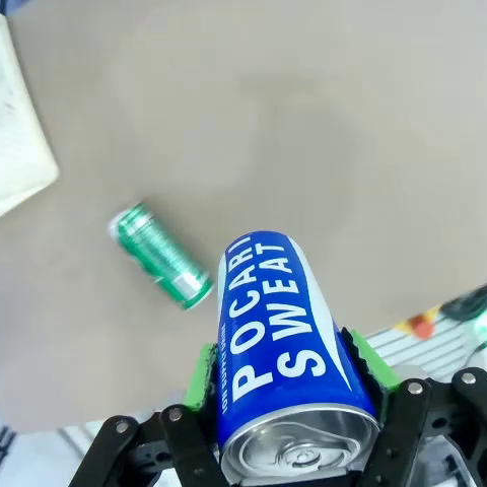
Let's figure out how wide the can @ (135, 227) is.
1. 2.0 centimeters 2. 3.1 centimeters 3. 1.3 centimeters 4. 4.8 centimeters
4
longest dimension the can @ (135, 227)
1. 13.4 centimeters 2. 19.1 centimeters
1
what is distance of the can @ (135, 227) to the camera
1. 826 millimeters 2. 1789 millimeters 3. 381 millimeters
3
